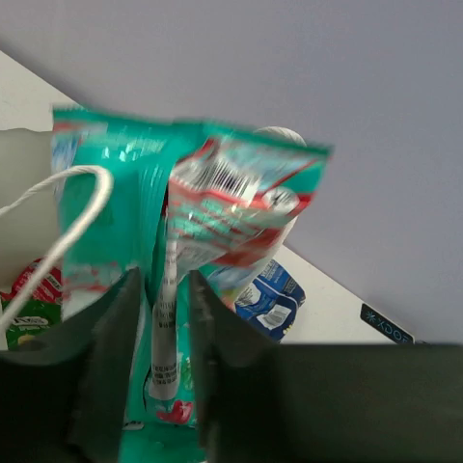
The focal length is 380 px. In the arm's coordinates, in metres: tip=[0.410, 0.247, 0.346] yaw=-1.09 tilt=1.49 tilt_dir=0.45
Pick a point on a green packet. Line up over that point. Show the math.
Green packet: at (39, 315)
Going straight down, the gripper lands at: (163, 279)
Offset right in the picture ~ -0.048 m
Offset up in the picture ~ 0.074 m (as if seen from straight overhead; perspective puts the point's pixel below the landing spot)
Picture right, in the arm's axes = (cos(yaw), sin(yaw)) = (cos(-1.09), sin(-1.09)) = (0.462, -0.887)
Picture up, in the arm's axes = (-sin(yaw), cos(yaw)) = (0.887, 0.462)
Move = offset right * picture right + offset up * picture up = -0.048 * (0.462, -0.887) + 0.074 * (0.887, 0.462) = (0.043, 0.077) m
Target = tip + move = (0.410, 0.247) + (0.043, 0.077) = (0.453, 0.324) m
Distance to move = sqrt(0.043**2 + 0.077**2) = 0.088 m
Lined up before moving (within 0.02 m)? 0.088 >= 0.02, so no
